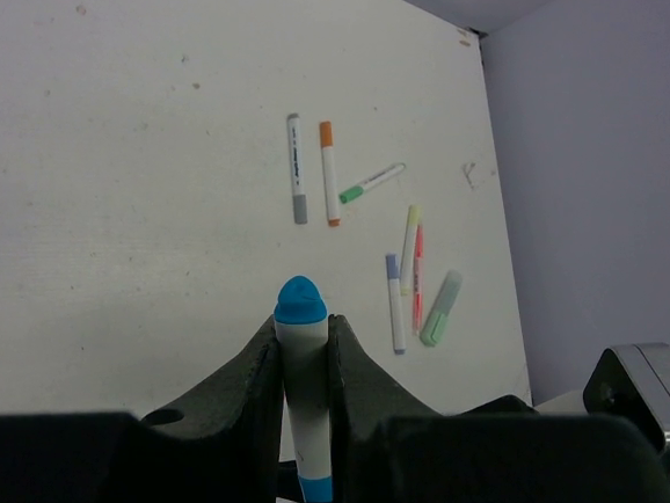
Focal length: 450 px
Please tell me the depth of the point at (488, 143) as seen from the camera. I'd estimate 0.762 m.
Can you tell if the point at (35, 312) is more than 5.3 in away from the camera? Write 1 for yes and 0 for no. 1
